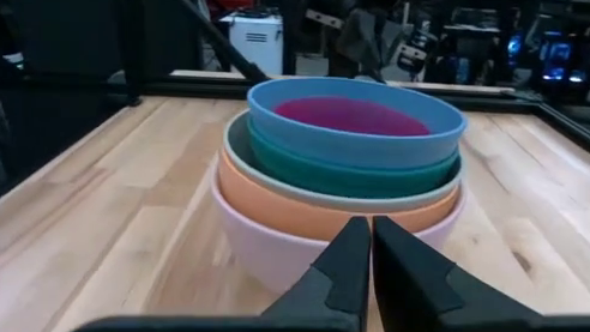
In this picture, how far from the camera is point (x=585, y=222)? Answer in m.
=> Roughly 0.385 m
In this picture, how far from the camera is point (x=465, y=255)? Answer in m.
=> Roughly 0.336 m
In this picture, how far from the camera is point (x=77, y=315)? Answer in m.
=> Roughly 0.282 m
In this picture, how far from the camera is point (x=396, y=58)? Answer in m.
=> Roughly 0.515 m
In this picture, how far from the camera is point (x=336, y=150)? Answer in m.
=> Roughly 0.211 m
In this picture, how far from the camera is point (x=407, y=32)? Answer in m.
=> Roughly 0.500 m
